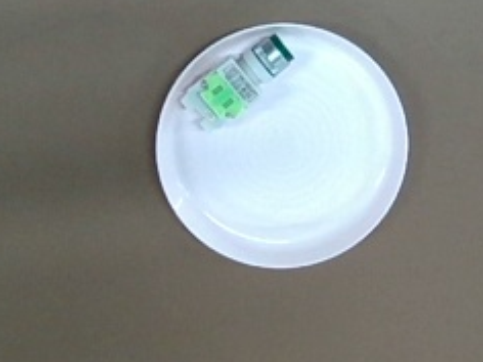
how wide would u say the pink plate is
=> It's about 18.5cm across.
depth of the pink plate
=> Looks like 60.6cm.
